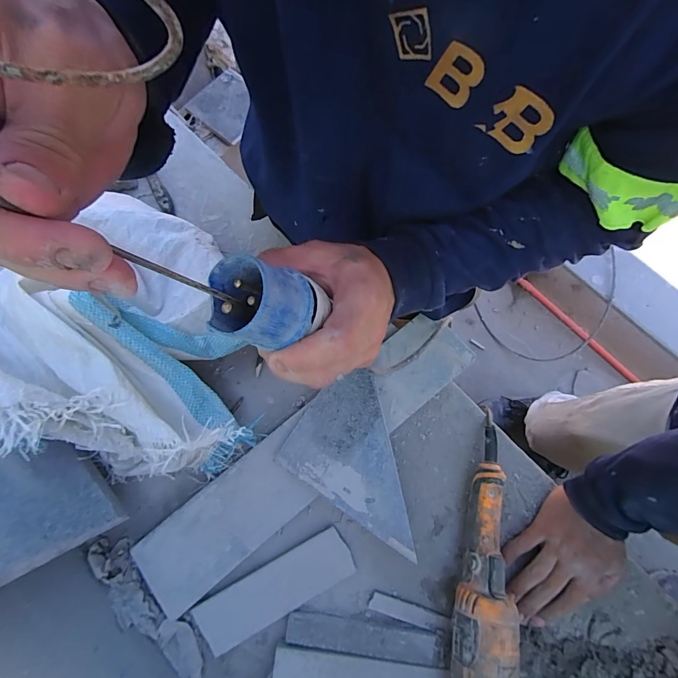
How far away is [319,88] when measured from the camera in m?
0.227

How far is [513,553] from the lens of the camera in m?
0.433

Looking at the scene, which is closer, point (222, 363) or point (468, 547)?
point (468, 547)

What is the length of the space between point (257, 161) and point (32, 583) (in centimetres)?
45.5

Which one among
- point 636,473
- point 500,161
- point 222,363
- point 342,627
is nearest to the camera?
point 500,161

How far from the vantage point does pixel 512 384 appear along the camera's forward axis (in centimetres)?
122.9

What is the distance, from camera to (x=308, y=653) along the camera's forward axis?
0.397 meters

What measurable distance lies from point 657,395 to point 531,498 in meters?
0.260

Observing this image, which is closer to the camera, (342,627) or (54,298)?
(54,298)

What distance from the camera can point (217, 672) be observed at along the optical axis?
410 mm

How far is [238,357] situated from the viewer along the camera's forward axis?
50.8 cm

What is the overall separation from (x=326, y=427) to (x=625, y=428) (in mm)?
460

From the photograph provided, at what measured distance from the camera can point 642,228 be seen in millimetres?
281

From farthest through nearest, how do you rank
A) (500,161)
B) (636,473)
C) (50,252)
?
(636,473) > (500,161) > (50,252)

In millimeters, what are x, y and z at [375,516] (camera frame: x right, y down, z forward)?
(41, 200, 418)

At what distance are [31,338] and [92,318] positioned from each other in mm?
56

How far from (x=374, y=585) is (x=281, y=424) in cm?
21.8

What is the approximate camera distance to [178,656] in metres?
0.409

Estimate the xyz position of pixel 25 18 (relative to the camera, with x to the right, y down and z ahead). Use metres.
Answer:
(-0.098, -0.100, 0.115)

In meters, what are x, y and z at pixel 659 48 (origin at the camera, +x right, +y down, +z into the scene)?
(0.131, -0.119, 0.152)

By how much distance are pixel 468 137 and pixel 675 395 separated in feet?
1.721

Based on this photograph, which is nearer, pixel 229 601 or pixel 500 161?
pixel 500 161

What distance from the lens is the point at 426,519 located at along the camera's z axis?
454 mm
